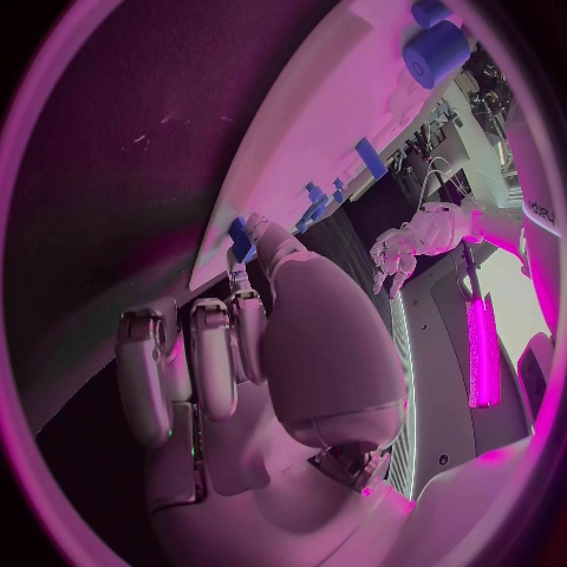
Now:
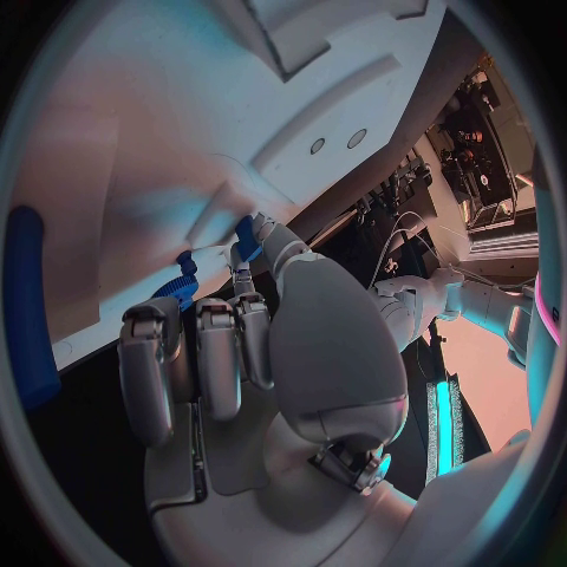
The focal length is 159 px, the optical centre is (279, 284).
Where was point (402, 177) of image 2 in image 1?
[432, 122]
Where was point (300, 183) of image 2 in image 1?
[381, 146]
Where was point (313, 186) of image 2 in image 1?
[383, 146]
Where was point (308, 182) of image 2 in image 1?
[383, 145]
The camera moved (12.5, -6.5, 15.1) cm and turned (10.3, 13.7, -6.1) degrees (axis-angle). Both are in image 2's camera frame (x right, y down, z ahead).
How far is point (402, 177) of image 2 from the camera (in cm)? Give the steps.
Match in image 1: (432, 122)
Lens distortion: too large to triangulate
Depth by eye ≈ 101.3 cm
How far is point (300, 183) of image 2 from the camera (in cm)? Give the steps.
Match in image 1: (381, 146)
Lens distortion: too large to triangulate
Depth by eye ≈ 13.5 cm
